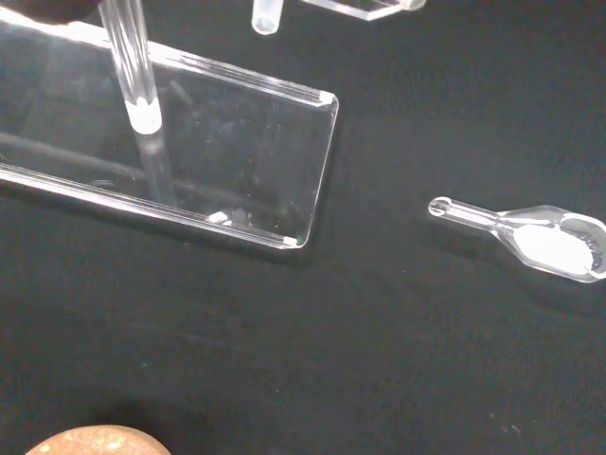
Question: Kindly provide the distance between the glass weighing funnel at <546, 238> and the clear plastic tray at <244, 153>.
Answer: 175 millimeters.

